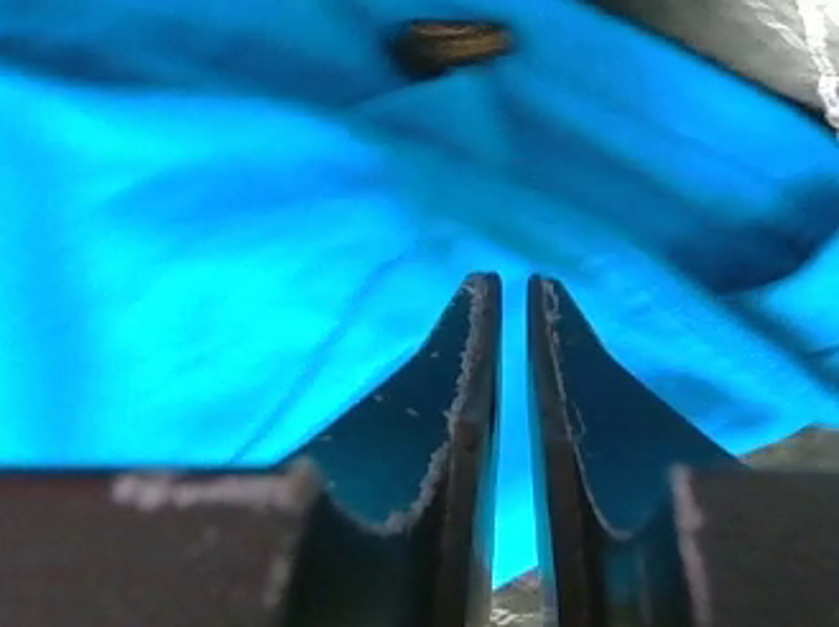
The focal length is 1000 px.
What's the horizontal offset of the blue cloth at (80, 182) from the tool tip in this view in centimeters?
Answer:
About 7.1 cm to the left.
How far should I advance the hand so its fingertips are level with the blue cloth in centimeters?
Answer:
Estimated 2.3 cm.
